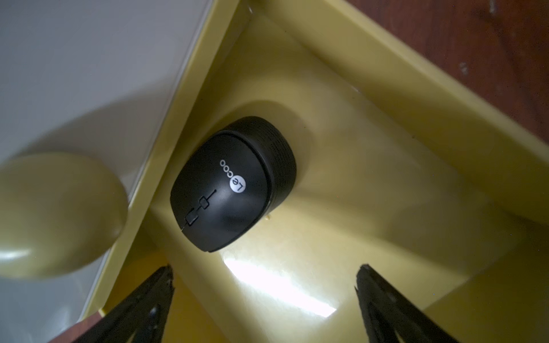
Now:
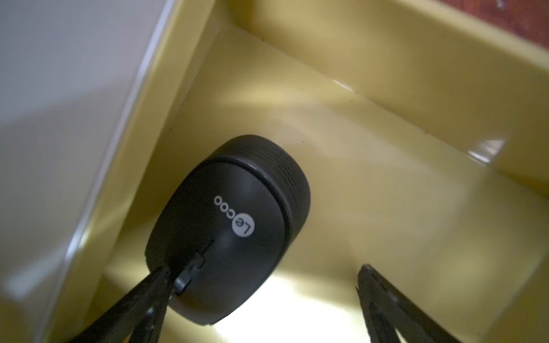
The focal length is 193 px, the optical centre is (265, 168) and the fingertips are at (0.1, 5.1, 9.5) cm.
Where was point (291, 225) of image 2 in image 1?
[272, 190]
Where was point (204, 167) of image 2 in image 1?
[216, 136]
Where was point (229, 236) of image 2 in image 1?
[227, 190]
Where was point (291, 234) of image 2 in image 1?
[272, 197]
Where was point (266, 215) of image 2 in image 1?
[255, 180]
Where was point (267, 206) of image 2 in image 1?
[256, 173]
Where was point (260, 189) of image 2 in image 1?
[253, 160]
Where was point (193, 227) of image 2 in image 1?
[203, 179]
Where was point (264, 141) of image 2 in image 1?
[266, 124]
